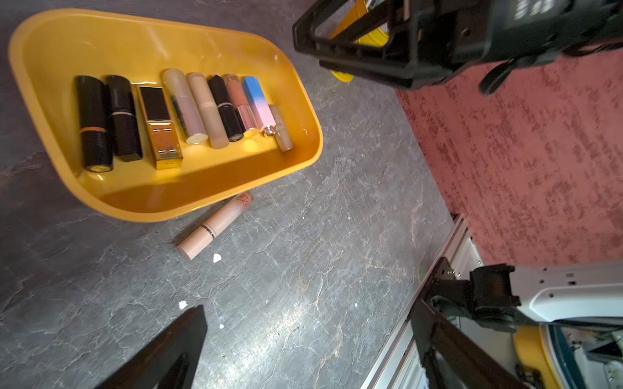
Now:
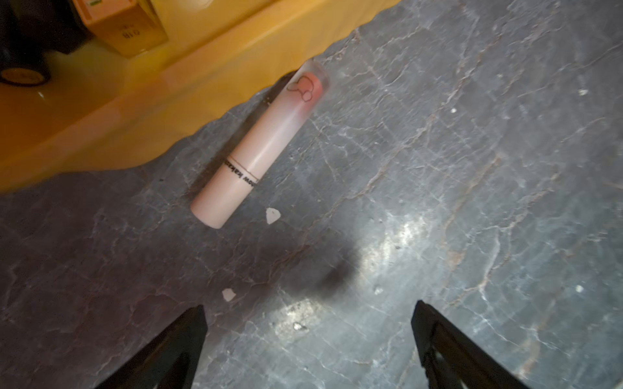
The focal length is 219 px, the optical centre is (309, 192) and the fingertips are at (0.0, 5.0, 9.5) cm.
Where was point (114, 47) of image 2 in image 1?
[157, 166]
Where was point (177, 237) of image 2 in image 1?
[158, 266]
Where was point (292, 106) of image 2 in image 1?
[238, 205]
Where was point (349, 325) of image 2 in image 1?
[251, 325]
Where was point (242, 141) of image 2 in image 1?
[211, 217]
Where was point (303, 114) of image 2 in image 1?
[241, 209]
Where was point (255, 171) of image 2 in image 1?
[217, 232]
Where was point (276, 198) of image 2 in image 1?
[220, 248]
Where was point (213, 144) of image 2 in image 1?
[191, 217]
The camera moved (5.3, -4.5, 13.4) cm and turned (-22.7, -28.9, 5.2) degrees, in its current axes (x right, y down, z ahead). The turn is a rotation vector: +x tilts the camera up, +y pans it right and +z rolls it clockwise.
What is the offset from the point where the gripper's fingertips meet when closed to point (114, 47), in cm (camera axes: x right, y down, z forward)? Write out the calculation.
Match in image 1: (157, 166)
Lens distortion: small
With the camera's turn undone = (157, 166) rotated by (22.7, 28.9, -5.2) degrees = (274, 91)
Shift in x = 274 − 114 = 160 px
Pixels from centre = 274 − 309 = -35 px
Depth = (focal length × move right − pixels from centre × move ahead) / shift = (219 × 5.3 − (-35) × 13.4) / 160 = (1160.7 − (-469)) / 160 = 1629.7 / 160 = 10.2 cm
Right of the camera ≈ -9.1 cm
Down from the camera ≈ -6.4 cm
From the fingertips = (right, down, depth) − fingertips = (-9.1, -6.4, 10.2) − (0.0, 5.0, 9.5) = (-9.1, -11.4, 0.7) cm
If I closed now, would that point be between the fingertips? no
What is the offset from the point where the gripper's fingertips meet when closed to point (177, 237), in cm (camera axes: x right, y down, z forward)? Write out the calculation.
Match in image 1: (158, 266)
Lens distortion: small
With the camera's turn undone = (158, 266) rotated by (22.7, 28.9, -5.2) degrees = (294, 177)
Shift in x = 294 − 177 = 117 px
Pixels from centre = 294 − 309 = -15 px
Depth = (focal length × move right − pixels from centre × move ahead) / shift = (219 × 5.3 − (-15) × 13.4) / 117 = (1160.7 − (-201)) / 117 = 1361.7 / 117 = 11.6 cm
Right of the camera ≈ -6.9 cm
Down from the camera ≈ 2.2 cm
From the fingertips = (right, down, depth) − fingertips = (-6.9, 2.2, 11.6) − (0.0, 5.0, 9.5) = (-6.9, -2.8, 2.1) cm
If I closed now, would that point be between the fingertips? no
